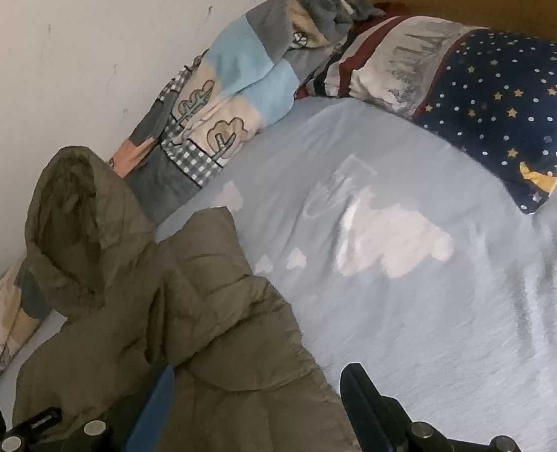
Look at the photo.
Say which is nearer to the lens: pixel (175, 243) or pixel (444, 451).
pixel (444, 451)
Between pixel (261, 373) and pixel (412, 165), which is nearer the lens?
pixel (261, 373)
Range to pixel (144, 172)? Measure in centimetres.
around 60.8 cm
Need depth of pixel (479, 237) from the camera. Measure in centimetres.
around 26.3 cm
Tell me the distance from the camera to pixel (116, 85). Measure in centimetres.
around 85.3 cm
Find the distance between pixel (116, 85) and pixel (144, 172). Measure in centimetres.
around 50.4 cm
What is the Euclidean distance between pixel (175, 243) and pixel (261, 373)? Measure in centimetres.
around 22.8 cm
Give the 3D distance separating pixel (444, 451) and pixel (412, 165). Measure in centimetres.
around 38.0 cm
